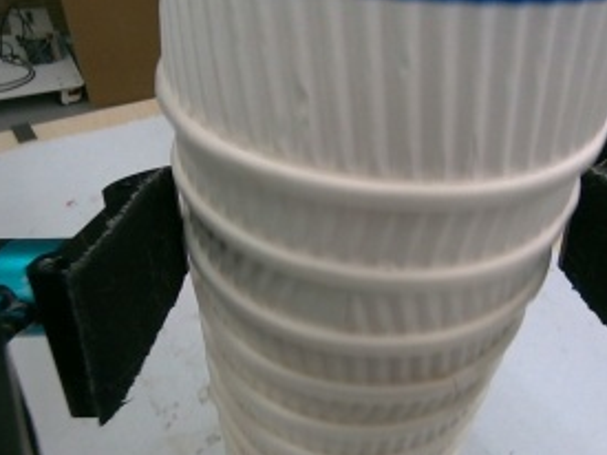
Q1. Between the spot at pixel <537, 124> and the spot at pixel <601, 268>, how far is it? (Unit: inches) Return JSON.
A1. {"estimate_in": 1.8}

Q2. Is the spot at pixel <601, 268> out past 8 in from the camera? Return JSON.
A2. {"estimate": false}

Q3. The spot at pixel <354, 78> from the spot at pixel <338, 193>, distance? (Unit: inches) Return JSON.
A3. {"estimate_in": 0.6}

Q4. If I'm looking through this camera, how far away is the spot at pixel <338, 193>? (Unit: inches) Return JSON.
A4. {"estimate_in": 2.5}

